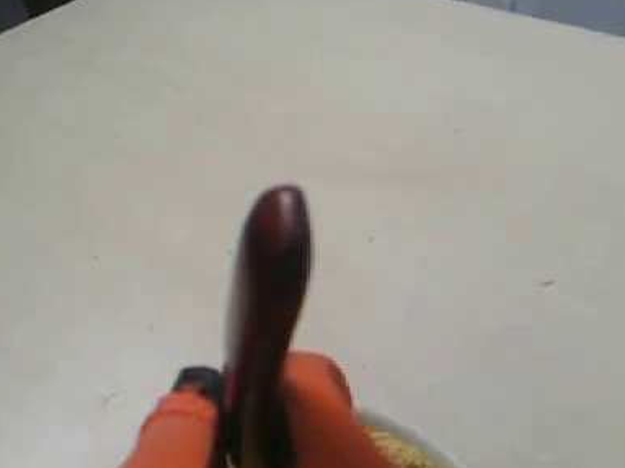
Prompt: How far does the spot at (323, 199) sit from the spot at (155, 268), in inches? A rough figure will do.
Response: approximately 4 in

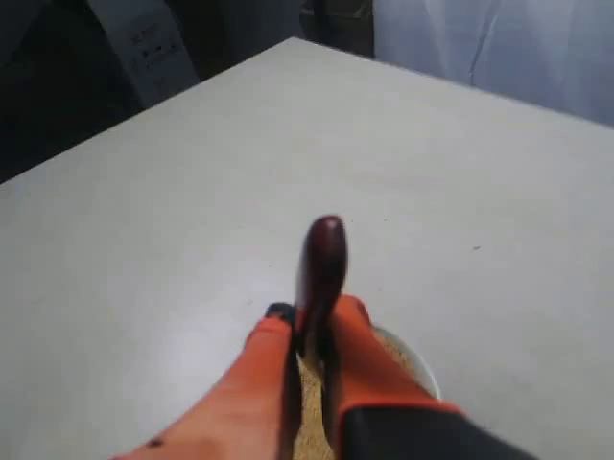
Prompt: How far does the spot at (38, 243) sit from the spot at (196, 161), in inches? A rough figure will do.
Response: approximately 8 in

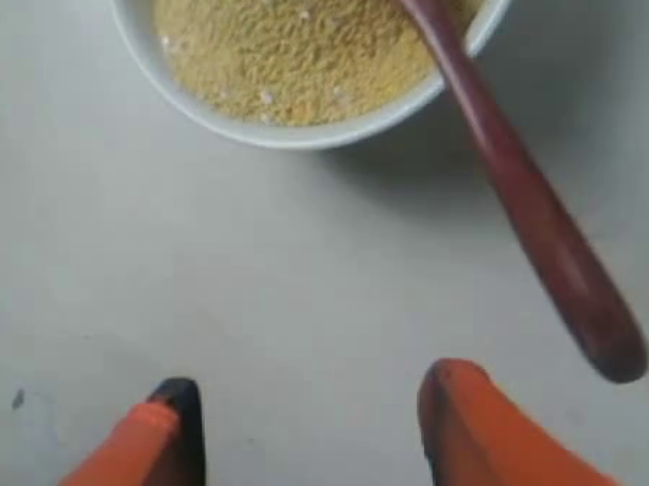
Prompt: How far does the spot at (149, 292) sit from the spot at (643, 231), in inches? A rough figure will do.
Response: approximately 7 in

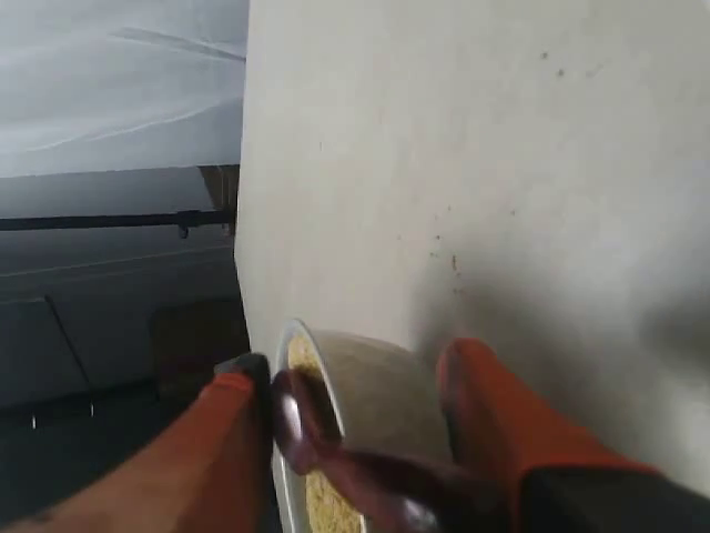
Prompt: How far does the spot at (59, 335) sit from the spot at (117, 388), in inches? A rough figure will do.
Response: approximately 19 in

